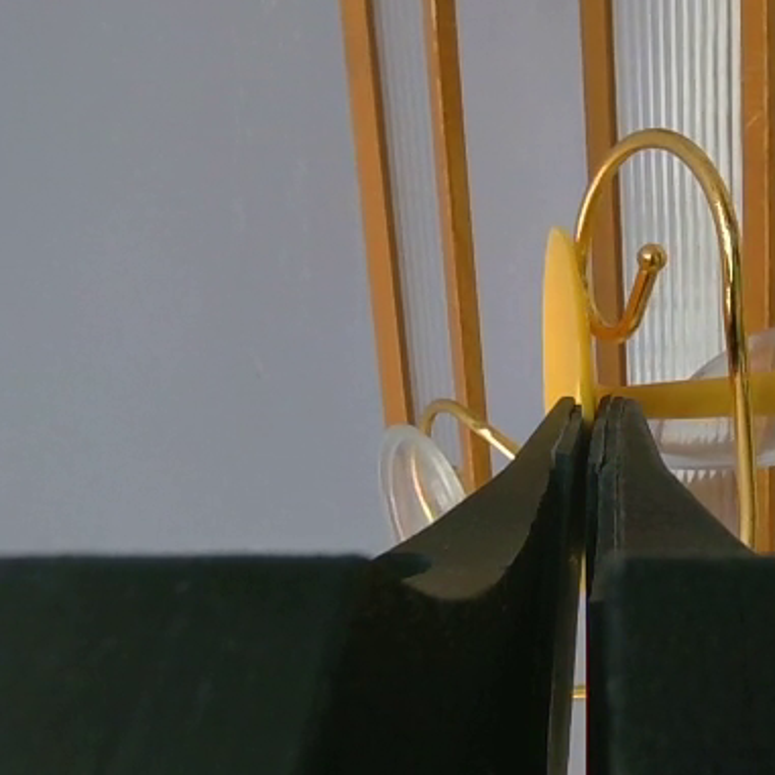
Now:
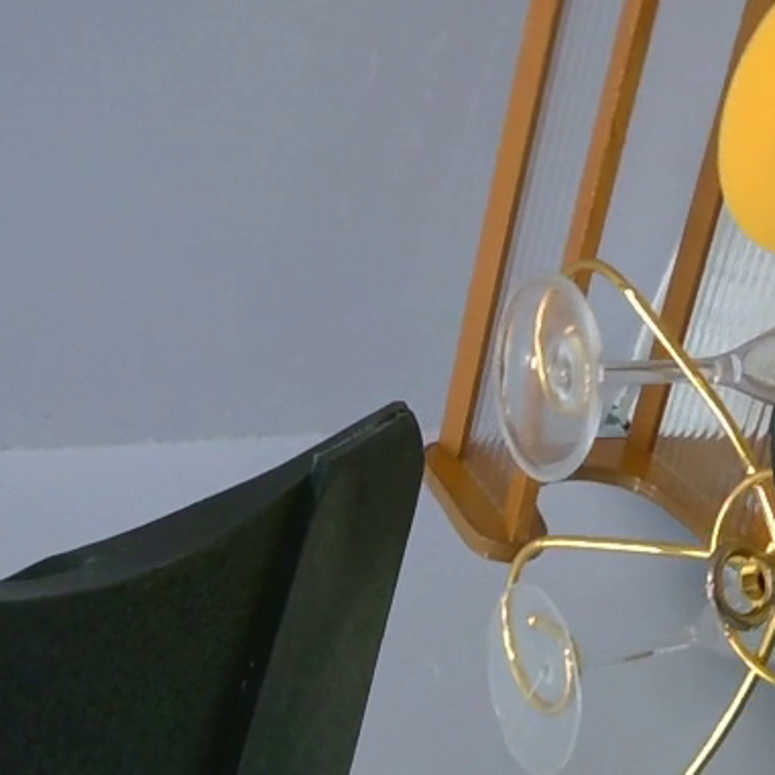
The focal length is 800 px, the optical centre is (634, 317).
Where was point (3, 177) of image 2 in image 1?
out of view
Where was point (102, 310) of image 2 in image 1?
[38, 543]
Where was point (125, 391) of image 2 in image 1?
hidden
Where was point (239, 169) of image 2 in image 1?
[134, 361]
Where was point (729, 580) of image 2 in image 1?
moved
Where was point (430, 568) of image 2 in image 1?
hidden
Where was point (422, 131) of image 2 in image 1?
[311, 263]
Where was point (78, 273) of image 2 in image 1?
out of view
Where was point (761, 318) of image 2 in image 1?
[711, 341]
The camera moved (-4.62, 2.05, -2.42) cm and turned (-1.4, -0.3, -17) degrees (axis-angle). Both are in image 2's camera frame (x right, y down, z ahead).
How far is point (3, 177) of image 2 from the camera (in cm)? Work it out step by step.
In image 1: out of view, so can't triangulate
Depth by eye ≈ 48.0 cm
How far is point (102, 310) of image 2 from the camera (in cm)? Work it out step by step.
In image 1: (38, 543)
Lens distortion: too large to triangulate
Depth by eye ≈ 55.0 cm
